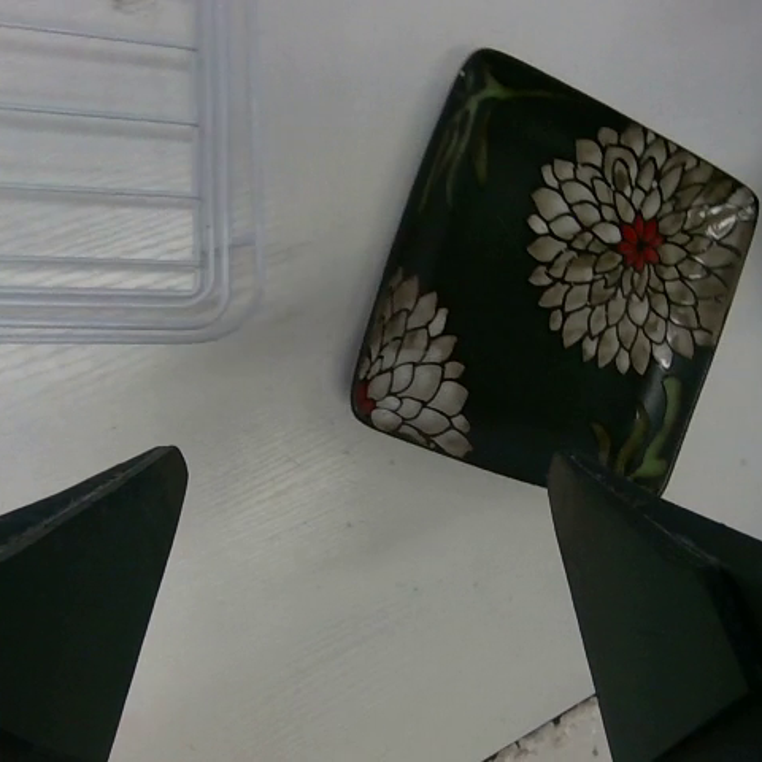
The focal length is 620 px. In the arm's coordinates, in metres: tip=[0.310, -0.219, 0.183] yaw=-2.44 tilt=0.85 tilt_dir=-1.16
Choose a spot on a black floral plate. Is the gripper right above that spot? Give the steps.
Black floral plate: at (570, 250)
Where the gripper would land: (276, 398)
Gap right in the image ~ 0.152 m
Gap up in the image ~ 0.076 m
Image right, in the arm's axes = (cos(yaw), sin(yaw)) = (cos(-2.44), sin(-2.44)) = (-0.764, -0.645)
Image up, in the arm's axes = (-sin(yaw), cos(yaw)) = (0.645, -0.764)
Move = gap right * image right + gap up * image up = 0.152 * (-0.764, -0.645) + 0.076 * (0.645, -0.764) = (-0.067, -0.156) m
Goal = tip + move = (0.310, -0.219) + (-0.067, -0.156) = (0.243, -0.375) m
Length of the move = sqrt((-0.067)**2 + (-0.156)**2) = 0.170 m
Lined up (within 0.02 m)? 0.170 >= 0.02, so no
